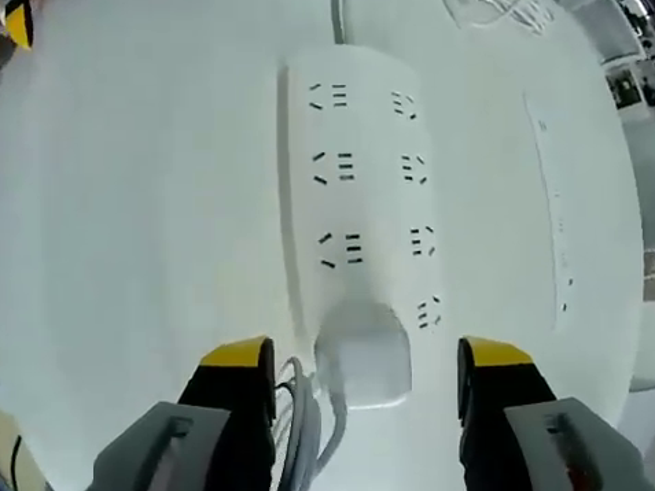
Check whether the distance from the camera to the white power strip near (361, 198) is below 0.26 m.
yes
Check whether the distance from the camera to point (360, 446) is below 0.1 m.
no
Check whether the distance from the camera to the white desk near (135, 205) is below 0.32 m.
yes
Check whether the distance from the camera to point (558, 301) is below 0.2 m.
no
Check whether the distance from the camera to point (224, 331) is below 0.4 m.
yes
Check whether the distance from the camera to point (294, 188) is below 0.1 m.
no
